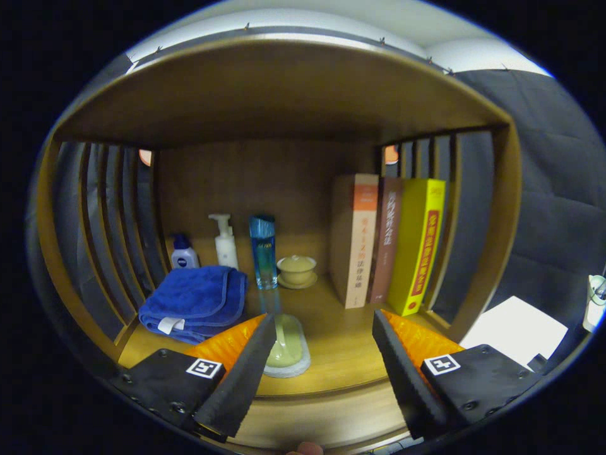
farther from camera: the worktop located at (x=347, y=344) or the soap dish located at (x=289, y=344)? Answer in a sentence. My answer is the worktop.
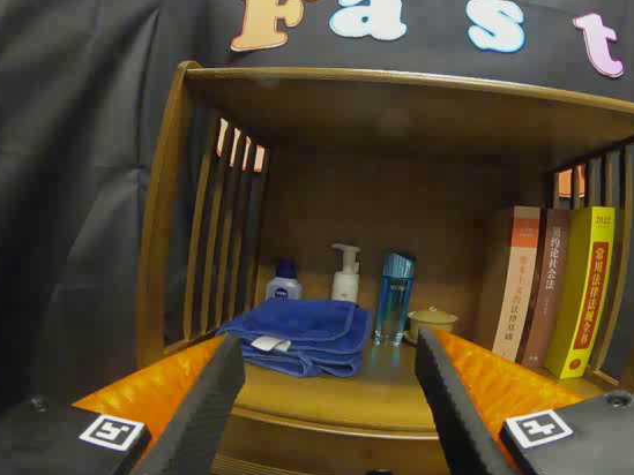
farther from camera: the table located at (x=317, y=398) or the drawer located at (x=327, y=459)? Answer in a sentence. My answer is the table.
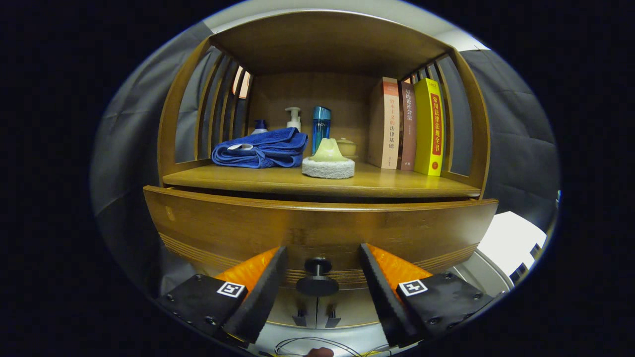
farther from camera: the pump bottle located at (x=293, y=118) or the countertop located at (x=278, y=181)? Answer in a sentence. My answer is the pump bottle.
